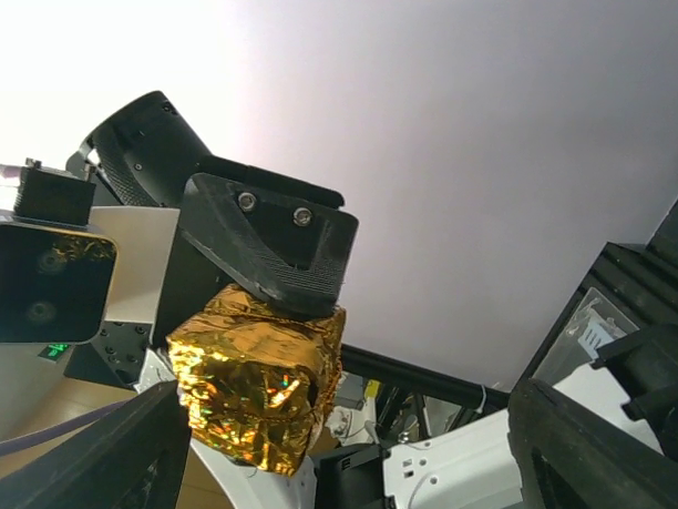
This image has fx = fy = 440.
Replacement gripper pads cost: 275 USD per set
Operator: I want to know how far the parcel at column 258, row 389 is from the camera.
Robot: Close to 3.4 in.
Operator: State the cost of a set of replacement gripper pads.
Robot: A set of replacement gripper pads costs 275 USD.
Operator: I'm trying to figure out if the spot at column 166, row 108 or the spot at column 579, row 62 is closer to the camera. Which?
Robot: It looks like the spot at column 166, row 108 is nearer.
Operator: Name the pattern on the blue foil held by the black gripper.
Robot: The foil is gold, not blue, and has no clear pattern.
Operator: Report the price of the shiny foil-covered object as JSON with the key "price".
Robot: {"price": "can't tell from the photo"}
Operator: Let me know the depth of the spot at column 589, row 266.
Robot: 23.6 in from the camera.
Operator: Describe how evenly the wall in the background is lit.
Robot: It is unevenly lit, with a very bright, washed-out area at the upper left and greyer tones toward the right.
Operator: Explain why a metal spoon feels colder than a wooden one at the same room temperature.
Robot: Metal conducts heat away from your hand faster than wood does, so it feels colder.
